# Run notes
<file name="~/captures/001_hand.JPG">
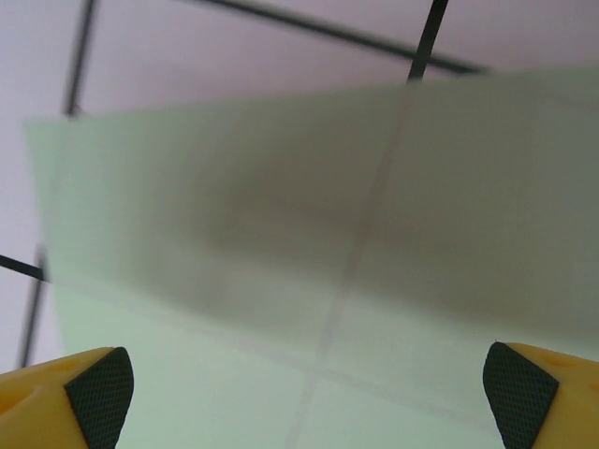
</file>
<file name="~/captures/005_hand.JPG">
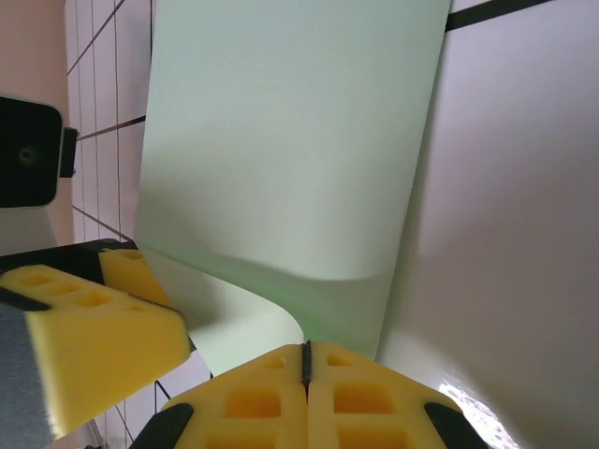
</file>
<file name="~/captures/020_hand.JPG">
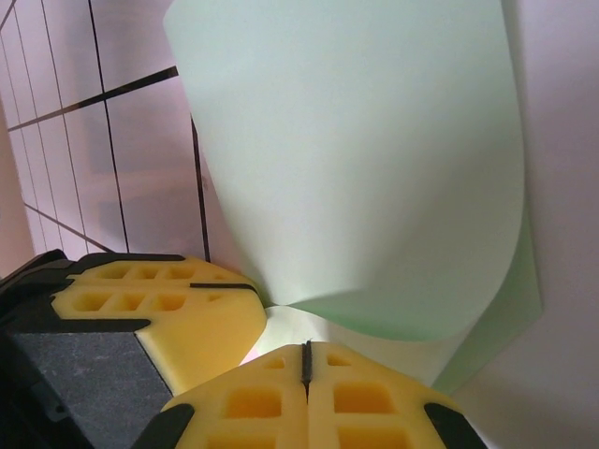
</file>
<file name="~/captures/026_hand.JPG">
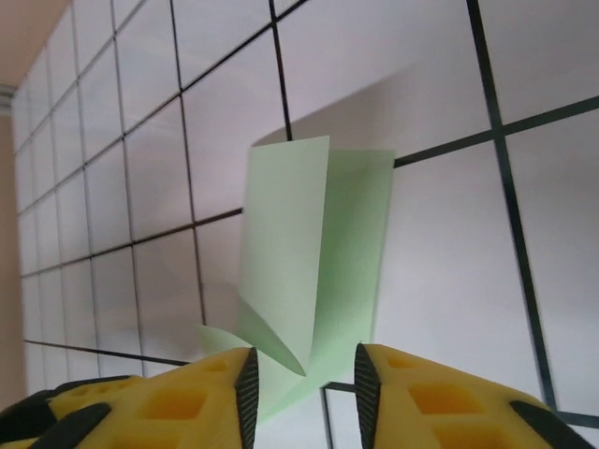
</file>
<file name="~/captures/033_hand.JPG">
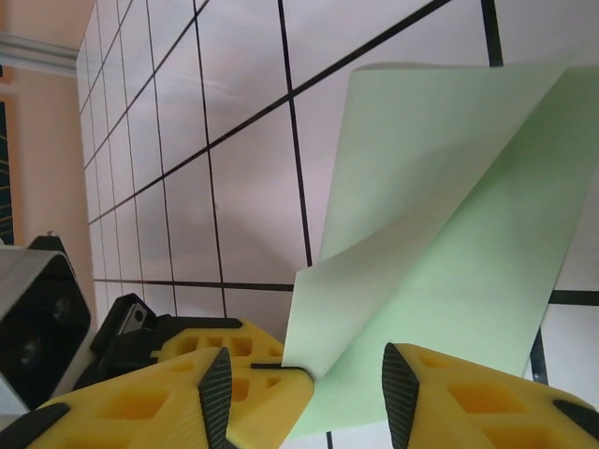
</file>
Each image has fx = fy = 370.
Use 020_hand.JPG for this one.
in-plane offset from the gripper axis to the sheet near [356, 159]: 0.5 inches to the right and 1.8 inches up
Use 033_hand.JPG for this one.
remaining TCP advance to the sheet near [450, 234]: 1.8 inches
